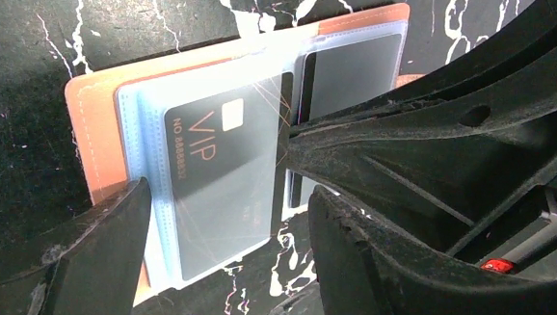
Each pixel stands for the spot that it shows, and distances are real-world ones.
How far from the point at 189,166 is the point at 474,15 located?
201 mm

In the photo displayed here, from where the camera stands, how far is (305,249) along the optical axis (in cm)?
25.8

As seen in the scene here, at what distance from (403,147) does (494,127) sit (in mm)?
35

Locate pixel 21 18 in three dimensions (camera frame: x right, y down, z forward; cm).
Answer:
(-6.8, -3.7, 10.1)

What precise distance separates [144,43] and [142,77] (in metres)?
0.011

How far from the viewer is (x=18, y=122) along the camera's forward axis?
0.113 m

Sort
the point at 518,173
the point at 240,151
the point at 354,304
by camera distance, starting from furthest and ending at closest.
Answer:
the point at 240,151 > the point at 518,173 > the point at 354,304

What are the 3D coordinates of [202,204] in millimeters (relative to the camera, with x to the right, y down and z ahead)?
(-30, 18, 162)

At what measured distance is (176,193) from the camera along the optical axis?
0.497 feet

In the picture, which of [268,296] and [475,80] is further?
[268,296]

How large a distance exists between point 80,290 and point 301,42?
119 mm

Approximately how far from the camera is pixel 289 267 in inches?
10.16

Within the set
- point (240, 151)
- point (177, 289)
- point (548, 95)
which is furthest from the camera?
point (177, 289)

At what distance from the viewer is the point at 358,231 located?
0.333 feet

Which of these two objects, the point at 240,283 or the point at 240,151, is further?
the point at 240,283

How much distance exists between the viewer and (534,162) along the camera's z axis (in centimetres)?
13.5

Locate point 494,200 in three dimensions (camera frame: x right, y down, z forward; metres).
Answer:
(0.072, 0.014, 0.149)

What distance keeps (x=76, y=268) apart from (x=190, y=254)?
9.4 centimetres

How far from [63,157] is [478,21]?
245 mm

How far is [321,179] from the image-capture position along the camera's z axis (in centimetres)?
18.2

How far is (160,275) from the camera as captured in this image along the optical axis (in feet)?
0.559

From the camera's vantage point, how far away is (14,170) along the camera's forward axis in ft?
0.391

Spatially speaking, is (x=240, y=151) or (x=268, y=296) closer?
(x=240, y=151)
